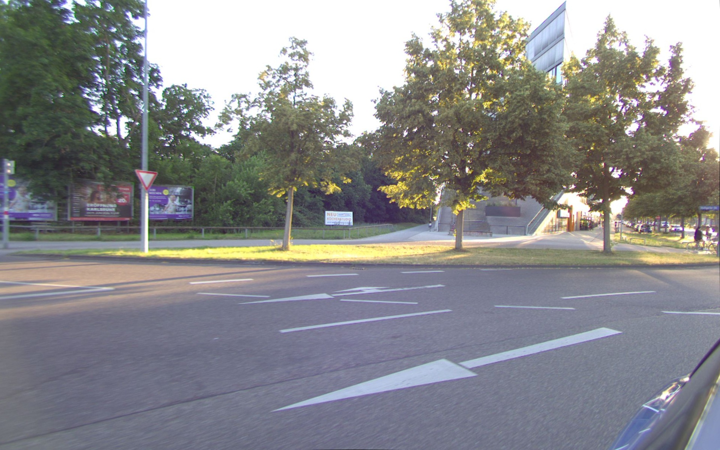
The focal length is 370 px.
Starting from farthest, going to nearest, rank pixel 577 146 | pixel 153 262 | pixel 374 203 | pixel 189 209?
pixel 374 203, pixel 189 209, pixel 577 146, pixel 153 262

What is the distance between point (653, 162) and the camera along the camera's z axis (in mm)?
16799

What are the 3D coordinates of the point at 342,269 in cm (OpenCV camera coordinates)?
(-37, 142, 1115)

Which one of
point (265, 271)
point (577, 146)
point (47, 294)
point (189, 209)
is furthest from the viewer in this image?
point (189, 209)

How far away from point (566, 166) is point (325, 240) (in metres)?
13.1

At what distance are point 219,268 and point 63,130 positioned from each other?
1950cm

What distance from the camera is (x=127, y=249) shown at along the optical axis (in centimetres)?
1461

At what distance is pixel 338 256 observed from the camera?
13297 millimetres

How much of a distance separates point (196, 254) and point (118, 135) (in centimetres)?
1785

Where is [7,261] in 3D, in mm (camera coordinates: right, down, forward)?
(-10491, 1200, 11221)

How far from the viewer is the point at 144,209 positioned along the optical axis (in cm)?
2720

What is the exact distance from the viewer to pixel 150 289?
7.51 meters

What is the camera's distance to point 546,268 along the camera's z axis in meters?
12.5

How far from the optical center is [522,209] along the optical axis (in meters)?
44.6

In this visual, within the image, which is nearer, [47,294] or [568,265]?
[47,294]

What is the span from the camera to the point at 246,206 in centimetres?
3021

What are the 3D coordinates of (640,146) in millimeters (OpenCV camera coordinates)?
(12745, -3208, 16616)

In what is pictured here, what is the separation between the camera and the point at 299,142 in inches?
623

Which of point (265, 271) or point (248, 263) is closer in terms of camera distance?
point (265, 271)

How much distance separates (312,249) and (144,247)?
23.3 feet

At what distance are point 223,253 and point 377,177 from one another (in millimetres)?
53234

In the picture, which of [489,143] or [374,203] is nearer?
[489,143]

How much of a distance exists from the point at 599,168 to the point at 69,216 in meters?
33.5
